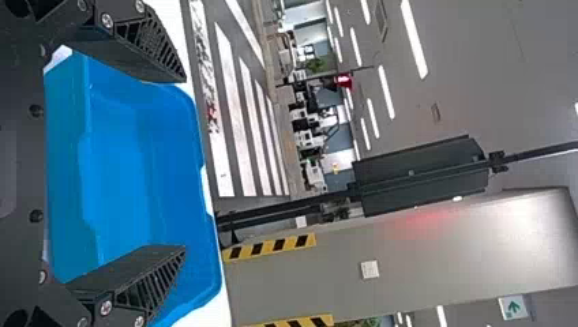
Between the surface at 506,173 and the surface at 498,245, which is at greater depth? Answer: The surface at 506,173.
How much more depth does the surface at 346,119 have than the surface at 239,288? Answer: 4.79 metres.
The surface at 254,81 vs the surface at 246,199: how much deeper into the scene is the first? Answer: 1.88 metres.
